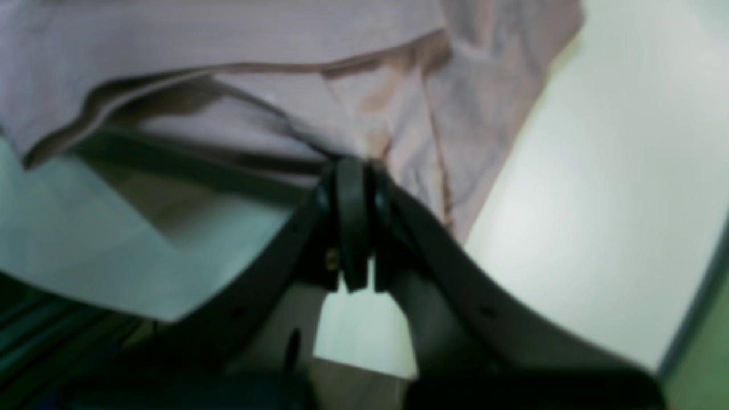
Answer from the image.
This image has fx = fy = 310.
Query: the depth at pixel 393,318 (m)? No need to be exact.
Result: around 0.17 m
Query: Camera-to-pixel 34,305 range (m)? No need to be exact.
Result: around 0.28 m
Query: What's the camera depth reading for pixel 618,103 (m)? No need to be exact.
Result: around 0.14 m
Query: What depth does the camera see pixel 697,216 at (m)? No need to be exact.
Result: around 0.15 m
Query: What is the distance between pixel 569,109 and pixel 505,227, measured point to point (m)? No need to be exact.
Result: around 0.06 m
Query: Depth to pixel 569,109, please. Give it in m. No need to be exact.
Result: around 0.14 m
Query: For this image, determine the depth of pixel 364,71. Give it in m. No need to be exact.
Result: around 0.13 m
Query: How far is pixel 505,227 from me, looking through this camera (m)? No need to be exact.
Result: around 0.16 m
